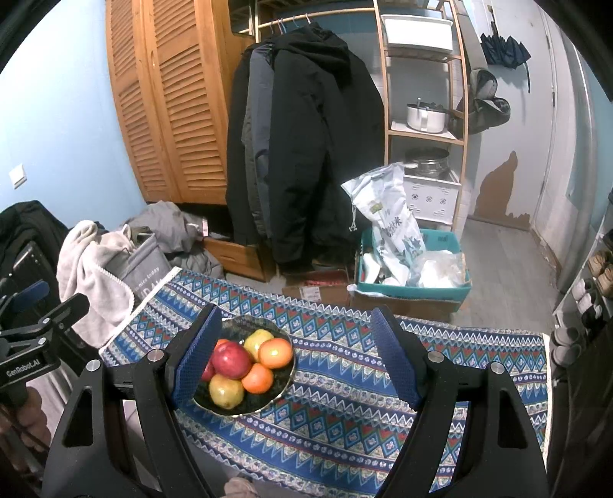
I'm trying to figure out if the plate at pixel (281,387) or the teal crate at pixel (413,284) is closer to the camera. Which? The plate
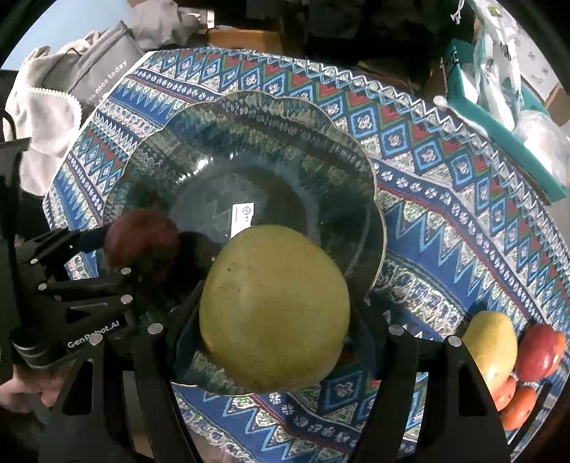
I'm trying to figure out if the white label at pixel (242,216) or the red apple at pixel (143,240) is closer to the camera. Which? The red apple
